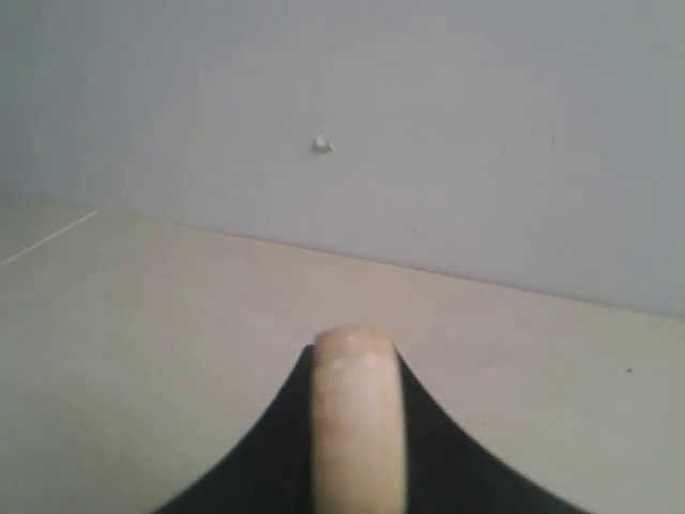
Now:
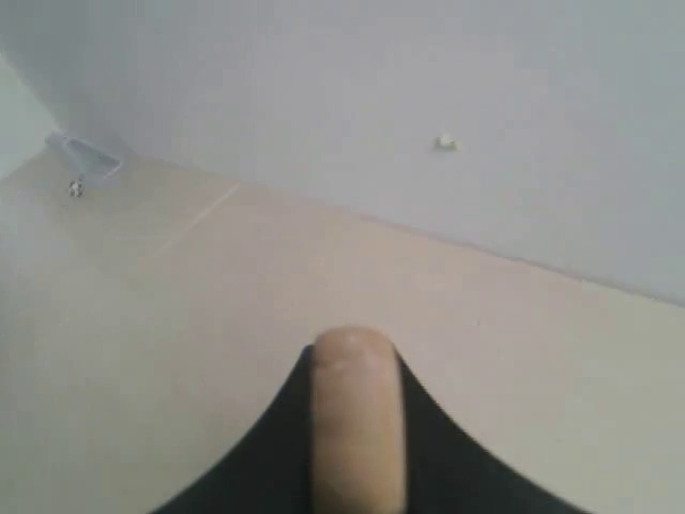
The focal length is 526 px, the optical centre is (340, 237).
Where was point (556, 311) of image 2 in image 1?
[415, 289]
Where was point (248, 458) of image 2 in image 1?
on the gripper
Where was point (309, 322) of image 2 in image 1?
[175, 313]
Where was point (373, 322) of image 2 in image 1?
[243, 308]
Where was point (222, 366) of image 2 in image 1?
[67, 358]
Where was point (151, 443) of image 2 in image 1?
out of view
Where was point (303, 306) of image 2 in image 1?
[168, 300]
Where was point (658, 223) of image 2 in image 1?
[498, 195]
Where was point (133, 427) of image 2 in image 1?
out of view
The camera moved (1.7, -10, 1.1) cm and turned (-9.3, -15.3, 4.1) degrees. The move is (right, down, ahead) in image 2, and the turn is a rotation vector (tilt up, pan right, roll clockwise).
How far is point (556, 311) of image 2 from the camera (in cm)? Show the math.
Match in image 1: (415, 289)
Lens distortion: small
Without the rotation = (415, 289) rotated by (9.3, 15.3, -4.1) degrees = (568, 192)
Disparity in y = 192 - 311 = -119 px
Pixels from centre = 192 - 237 = -45 px
Depth = (focal length * move down - pixels from centre * move ahead) / disparity = (526 * (-10) - (-45) * 1.1) / (-119) = (-5260 - (-49.5)) / (-119) = -5210.5 / (-119) = 43.8 cm
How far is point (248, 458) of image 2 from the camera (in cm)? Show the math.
Match in image 1: it moves with the camera, so can't triangulate
Estimated depth: about 7.5 cm
